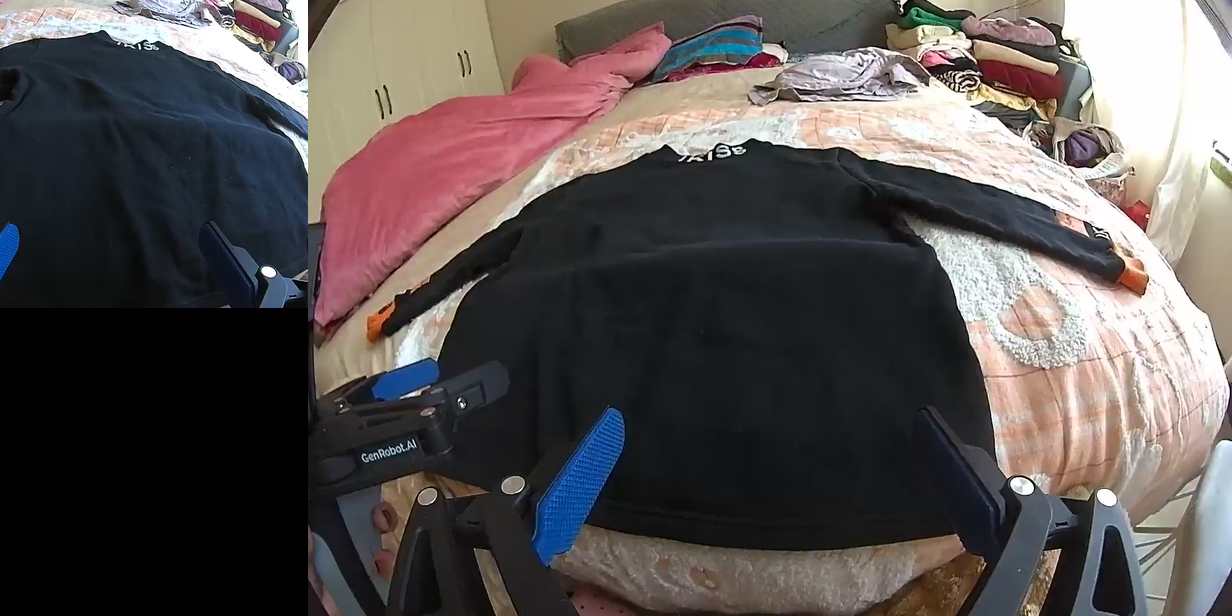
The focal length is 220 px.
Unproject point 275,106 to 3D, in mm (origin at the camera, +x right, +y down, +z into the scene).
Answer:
(266, -102, 417)

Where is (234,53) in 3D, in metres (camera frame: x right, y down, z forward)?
(0.292, -0.342, 0.672)

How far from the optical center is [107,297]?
132 millimetres

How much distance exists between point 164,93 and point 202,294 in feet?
0.82

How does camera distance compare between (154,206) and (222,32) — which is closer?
(154,206)

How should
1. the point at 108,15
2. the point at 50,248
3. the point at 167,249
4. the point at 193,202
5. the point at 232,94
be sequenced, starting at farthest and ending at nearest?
the point at 108,15, the point at 232,94, the point at 193,202, the point at 167,249, the point at 50,248

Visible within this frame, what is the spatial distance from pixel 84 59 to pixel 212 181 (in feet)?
0.83

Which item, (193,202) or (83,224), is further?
(193,202)

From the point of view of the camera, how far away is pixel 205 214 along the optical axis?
0.624 feet

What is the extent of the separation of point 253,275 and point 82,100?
23.4cm

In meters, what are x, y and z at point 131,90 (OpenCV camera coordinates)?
(-0.028, -0.085, 0.285)

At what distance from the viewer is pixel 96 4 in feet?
2.58

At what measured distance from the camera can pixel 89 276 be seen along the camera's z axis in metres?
0.13

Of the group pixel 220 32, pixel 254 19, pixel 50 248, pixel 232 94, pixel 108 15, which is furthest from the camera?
pixel 254 19

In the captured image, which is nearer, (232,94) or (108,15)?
(232,94)

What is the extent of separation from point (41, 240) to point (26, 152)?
0.244 ft

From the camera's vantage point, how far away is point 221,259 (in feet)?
0.29

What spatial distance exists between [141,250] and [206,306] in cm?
8.0

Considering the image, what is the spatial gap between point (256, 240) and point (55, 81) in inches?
11.46

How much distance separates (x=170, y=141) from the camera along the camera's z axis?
21.6 centimetres

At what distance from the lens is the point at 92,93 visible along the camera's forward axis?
253 mm

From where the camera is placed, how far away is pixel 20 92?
0.20m

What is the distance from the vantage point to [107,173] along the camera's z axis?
0.577 ft
